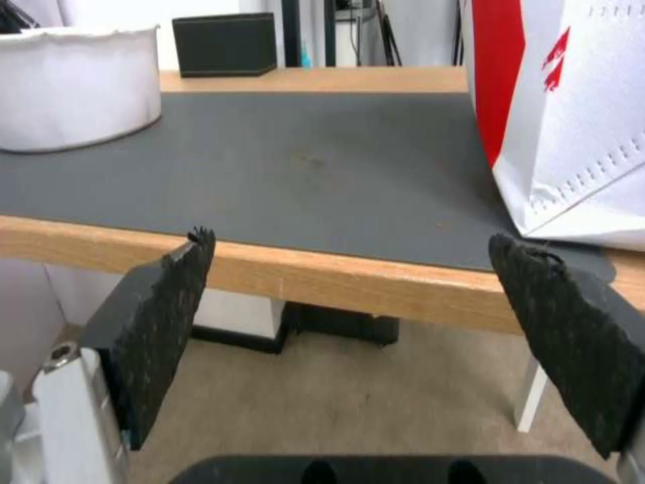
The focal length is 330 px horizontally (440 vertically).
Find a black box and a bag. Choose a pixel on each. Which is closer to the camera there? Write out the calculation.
Black box: at (216, 46), depth ≈ 73.1 cm
Bag: at (556, 66), depth ≈ 17.9 cm
Depths: 17.9 < 73.1
Answer: bag
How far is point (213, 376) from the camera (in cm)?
115.5
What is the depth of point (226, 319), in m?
1.236
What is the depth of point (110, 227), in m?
0.261
